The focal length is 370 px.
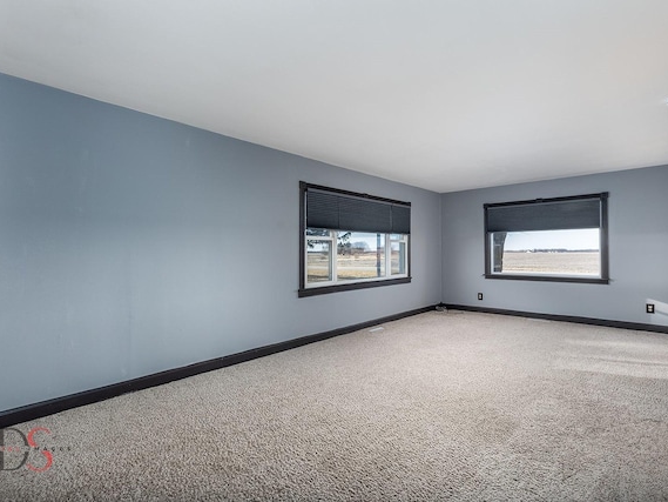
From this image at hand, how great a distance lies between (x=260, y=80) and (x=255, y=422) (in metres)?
2.31

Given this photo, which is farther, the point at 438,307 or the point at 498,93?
the point at 438,307

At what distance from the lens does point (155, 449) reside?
7.01 ft

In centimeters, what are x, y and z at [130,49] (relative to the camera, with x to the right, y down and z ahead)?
(-118, -117, 217)

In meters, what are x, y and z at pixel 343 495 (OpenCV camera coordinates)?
(0.05, 1.14, 1.71)

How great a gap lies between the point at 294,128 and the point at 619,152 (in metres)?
3.76

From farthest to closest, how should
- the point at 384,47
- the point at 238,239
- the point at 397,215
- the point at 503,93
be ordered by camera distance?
1. the point at 397,215
2. the point at 238,239
3. the point at 503,93
4. the point at 384,47

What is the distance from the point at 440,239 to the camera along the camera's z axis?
6.97 meters

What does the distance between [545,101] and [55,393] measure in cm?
424

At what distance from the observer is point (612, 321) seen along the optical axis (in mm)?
5177

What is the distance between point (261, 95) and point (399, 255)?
4.06 meters

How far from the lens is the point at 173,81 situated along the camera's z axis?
2.57 metres

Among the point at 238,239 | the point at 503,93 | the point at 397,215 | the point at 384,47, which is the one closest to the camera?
the point at 384,47

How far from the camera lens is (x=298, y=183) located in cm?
443

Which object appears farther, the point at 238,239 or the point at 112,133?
the point at 238,239

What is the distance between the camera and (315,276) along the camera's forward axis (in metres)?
4.77

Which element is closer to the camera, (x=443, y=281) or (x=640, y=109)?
(x=640, y=109)

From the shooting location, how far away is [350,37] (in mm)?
2010

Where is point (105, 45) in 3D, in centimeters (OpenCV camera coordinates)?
(-130, -117, 212)

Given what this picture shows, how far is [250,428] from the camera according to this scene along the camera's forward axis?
238 centimetres

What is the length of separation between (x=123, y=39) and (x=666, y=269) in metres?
6.39

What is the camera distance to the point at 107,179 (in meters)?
2.94

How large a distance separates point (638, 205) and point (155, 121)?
19.8ft
